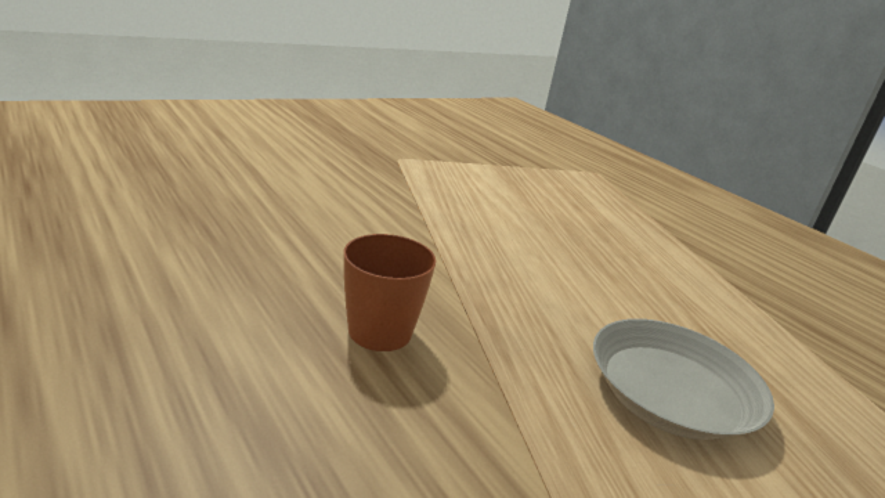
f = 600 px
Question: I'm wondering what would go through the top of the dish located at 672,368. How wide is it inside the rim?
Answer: 9.2 centimeters.

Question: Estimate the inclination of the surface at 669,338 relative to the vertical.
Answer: 38 deg.

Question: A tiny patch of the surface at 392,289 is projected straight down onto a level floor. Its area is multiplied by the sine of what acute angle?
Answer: 5 deg.

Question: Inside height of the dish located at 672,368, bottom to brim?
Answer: 1.3 centimeters.

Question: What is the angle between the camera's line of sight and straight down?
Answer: 63 deg.

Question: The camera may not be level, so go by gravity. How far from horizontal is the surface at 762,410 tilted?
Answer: 52 deg.

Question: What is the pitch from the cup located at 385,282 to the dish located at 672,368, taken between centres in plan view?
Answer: 16.5 centimeters.

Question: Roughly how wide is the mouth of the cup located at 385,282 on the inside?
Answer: 4.7 centimeters.

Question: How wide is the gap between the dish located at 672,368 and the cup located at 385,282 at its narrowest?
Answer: 9.5 centimeters.

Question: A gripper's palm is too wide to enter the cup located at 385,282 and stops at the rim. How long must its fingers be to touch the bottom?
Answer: 4.3 centimeters.

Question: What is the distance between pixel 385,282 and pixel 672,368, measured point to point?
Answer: 17.6 centimeters.

